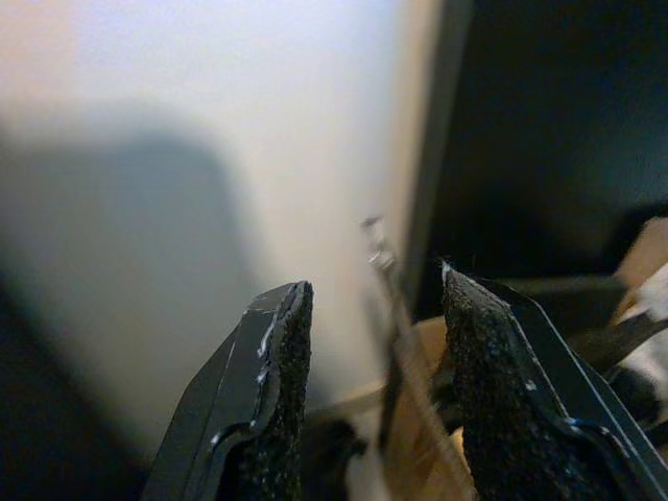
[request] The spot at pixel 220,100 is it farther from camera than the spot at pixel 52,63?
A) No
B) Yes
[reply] B)
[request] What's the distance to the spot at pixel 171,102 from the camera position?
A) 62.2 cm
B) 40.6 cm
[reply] B)
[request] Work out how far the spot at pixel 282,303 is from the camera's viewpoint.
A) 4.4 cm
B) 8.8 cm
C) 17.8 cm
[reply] B)
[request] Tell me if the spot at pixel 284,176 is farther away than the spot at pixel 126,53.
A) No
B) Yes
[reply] B)
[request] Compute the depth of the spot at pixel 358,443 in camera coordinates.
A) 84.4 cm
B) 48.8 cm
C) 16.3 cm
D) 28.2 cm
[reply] A)
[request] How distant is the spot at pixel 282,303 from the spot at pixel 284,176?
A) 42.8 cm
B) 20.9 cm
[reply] A)
